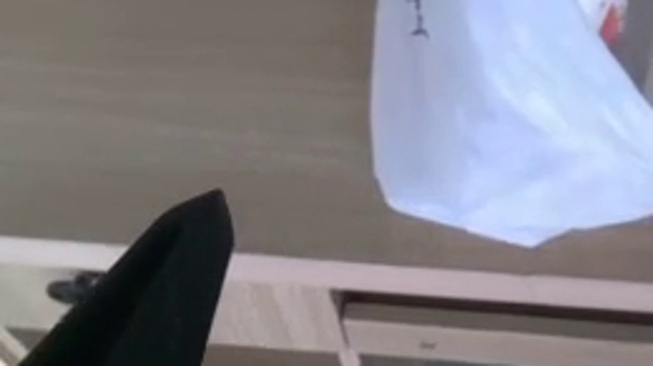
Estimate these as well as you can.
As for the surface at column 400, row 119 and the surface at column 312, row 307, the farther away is the surface at column 312, row 307.
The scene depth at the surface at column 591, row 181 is 36 cm.
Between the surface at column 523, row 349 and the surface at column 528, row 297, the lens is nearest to the surface at column 528, row 297.
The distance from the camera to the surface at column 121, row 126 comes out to 53 cm.
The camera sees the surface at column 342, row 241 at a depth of 46 cm.
